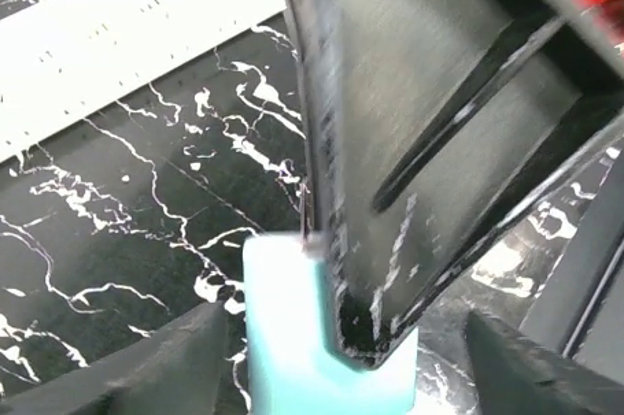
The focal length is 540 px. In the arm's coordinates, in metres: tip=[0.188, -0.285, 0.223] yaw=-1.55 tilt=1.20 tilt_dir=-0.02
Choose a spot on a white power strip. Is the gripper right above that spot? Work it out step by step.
White power strip: at (8, 85)
Where the gripper would land: (346, 324)
Gap right in the image ≈ -0.210 m
Gap up in the image ≈ 0.189 m
Image right, in the arm's axes = (cos(yaw), sin(yaw)) = (cos(-1.55), sin(-1.55)) = (0.021, -1.000)
Image up, in the arm's axes = (-sin(yaw), cos(yaw)) = (1.000, 0.021)
Move = gap right × image right + gap up × image up = -0.210 × (0.021, -1.000) + 0.189 × (1.000, 0.021) = (0.185, 0.214) m
Goal = tip + move = (0.188, -0.285) + (0.185, 0.214) = (0.373, -0.071) m
Length of the move = √(0.185² + 0.214²) = 0.283 m
Lined up (within 0.02 m)? 0.283 ≥ 0.02, so no
